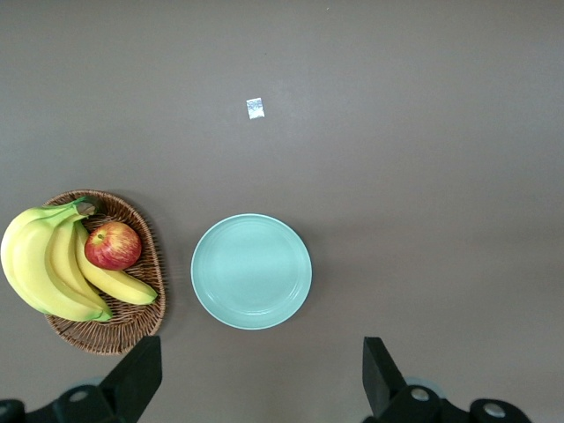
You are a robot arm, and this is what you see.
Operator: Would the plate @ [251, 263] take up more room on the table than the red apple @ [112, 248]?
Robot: yes
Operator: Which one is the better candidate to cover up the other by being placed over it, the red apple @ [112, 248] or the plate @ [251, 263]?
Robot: the plate
